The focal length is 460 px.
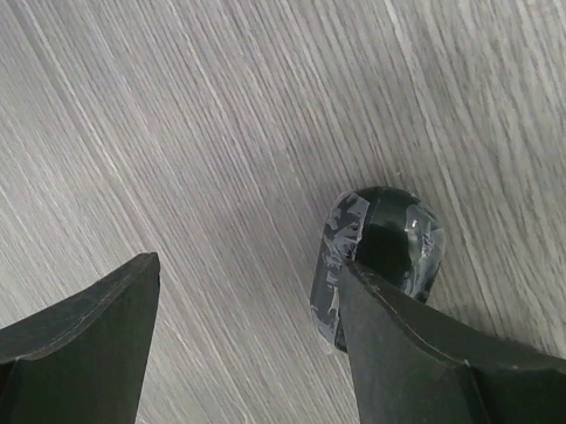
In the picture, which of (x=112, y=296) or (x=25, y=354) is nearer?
(x=25, y=354)

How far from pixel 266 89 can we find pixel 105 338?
0.101 metres

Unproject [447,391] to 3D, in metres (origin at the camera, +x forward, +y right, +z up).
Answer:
(0.069, 0.024, -0.027)

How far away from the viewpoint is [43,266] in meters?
0.257

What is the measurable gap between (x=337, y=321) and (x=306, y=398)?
3.02 inches

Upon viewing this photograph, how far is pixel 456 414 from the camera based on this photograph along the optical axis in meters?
0.066

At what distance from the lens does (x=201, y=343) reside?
0.751 feet

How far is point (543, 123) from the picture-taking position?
0.439ft

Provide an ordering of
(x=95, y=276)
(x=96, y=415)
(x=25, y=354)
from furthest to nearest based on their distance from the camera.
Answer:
(x=95, y=276)
(x=96, y=415)
(x=25, y=354)

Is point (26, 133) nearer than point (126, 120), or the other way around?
point (126, 120)

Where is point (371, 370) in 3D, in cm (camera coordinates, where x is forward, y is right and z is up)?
(11.2, 2.1, -3.9)

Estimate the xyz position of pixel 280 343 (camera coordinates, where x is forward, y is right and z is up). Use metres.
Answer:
(0.208, -0.002, -0.060)

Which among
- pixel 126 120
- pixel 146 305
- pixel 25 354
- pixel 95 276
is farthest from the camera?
pixel 95 276

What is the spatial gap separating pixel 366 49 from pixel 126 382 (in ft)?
0.388

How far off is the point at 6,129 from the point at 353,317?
0.199 metres

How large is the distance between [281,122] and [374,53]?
0.039 metres

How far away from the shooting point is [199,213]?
19.5 centimetres

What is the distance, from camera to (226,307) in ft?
0.695

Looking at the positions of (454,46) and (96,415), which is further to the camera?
(454,46)

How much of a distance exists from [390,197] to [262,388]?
0.129 m

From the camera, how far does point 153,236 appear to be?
0.212m

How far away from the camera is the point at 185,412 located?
259 mm

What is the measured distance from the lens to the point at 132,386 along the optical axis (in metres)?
0.118
